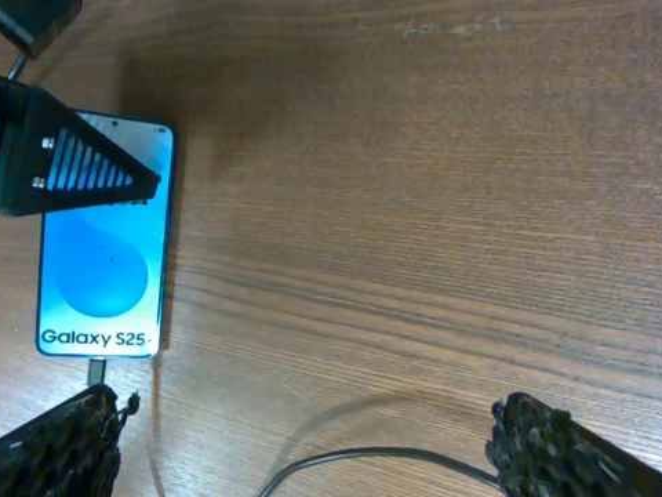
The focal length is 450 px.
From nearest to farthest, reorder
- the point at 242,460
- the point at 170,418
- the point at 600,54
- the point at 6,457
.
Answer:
1. the point at 6,457
2. the point at 600,54
3. the point at 242,460
4. the point at 170,418

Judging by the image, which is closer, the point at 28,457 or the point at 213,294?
the point at 28,457

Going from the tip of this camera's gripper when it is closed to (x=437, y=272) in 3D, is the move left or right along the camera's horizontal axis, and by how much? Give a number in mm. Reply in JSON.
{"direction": "right", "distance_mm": 60}

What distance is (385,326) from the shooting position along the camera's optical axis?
0.25 meters

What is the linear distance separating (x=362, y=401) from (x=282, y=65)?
0.660 ft

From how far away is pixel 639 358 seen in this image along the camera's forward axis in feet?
0.68

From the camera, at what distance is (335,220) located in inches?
10.09

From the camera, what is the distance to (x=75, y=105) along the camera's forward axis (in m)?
0.33

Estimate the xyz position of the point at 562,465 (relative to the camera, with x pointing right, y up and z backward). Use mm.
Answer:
(37, -35, -74)

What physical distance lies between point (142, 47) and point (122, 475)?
31.3 centimetres

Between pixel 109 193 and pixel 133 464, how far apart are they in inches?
8.05

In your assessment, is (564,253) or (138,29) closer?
(564,253)

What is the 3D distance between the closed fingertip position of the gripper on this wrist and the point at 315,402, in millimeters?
181

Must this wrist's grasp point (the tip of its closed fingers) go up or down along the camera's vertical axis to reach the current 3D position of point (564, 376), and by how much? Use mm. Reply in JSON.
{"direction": "down", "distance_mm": 26}

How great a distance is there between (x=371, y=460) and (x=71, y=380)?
247 mm

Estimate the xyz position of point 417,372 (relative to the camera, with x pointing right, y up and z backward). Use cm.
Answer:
(4.6, -6.7, -24.4)

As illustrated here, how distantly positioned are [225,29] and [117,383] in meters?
0.26

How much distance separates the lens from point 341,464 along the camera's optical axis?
263 millimetres

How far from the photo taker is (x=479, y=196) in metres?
0.23

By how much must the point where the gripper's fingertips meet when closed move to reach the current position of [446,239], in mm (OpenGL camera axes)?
(63, 39, -140)

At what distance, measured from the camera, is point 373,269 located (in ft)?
0.82

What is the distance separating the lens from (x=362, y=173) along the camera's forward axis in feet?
0.82

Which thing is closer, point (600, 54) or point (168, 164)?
point (600, 54)

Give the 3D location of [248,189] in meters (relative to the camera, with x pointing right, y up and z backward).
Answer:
(-0.051, 0.036, -0.277)

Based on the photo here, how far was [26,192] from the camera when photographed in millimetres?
225

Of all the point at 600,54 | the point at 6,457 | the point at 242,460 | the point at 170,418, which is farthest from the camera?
the point at 170,418

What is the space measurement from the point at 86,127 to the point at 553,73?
9.58 inches
